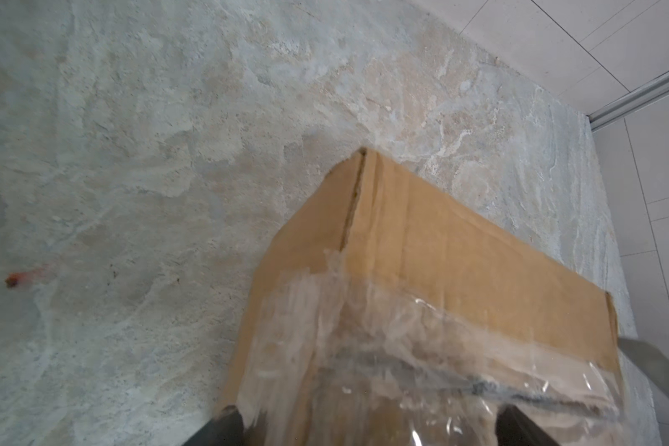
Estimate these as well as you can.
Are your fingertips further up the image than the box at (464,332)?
No
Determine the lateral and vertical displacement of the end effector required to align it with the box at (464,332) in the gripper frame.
3.6 centimeters right, 1.9 centimeters up
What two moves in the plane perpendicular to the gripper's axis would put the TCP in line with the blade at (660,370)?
16.9 centimeters right, 3.8 centimeters down
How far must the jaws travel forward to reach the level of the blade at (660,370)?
Around 5.4 centimeters
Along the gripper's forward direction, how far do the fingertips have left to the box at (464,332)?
Around 1.9 centimeters
